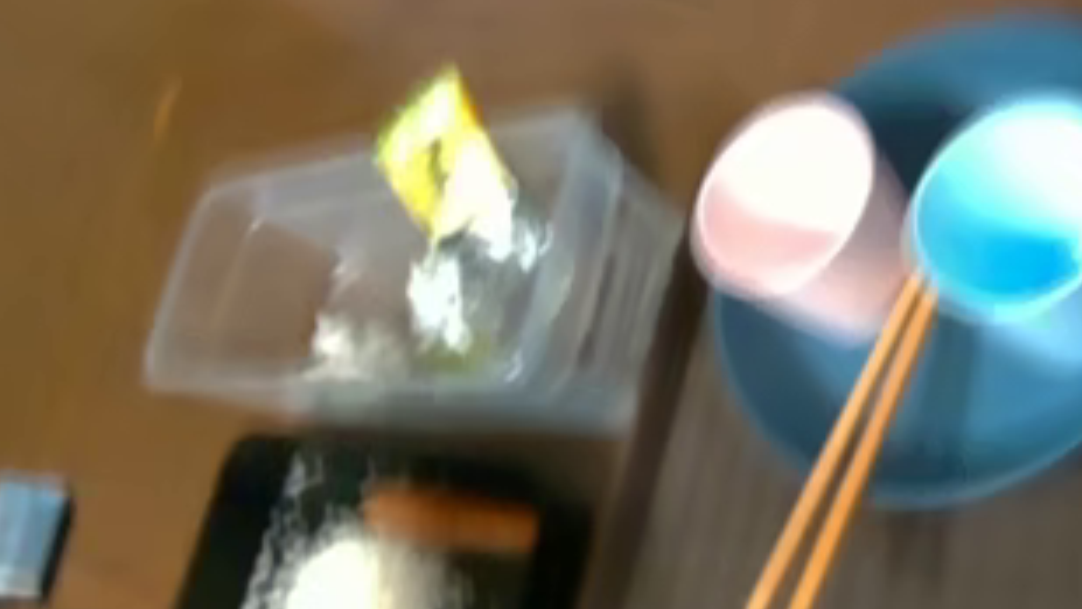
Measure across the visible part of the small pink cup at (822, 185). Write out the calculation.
True size: about 7.9 cm
Opposite edges: (770, 307), (853, 114)
Size in pixels = sqrt((853 - 770)^2 + (307 - 114)^2) = 210 px
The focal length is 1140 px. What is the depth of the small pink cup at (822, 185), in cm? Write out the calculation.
Distance from the camera = focal length * true size / size in pixels = 1140 * 7.9 / 210 = 42.9 cm
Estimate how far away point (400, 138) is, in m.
0.56
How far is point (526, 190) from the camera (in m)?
0.54
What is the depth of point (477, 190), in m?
0.54
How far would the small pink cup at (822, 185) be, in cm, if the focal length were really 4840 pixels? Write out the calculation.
Distance from the camera = focal length * true size / size in pixels = 4840 * 7.9 / 210 = 182.1 cm
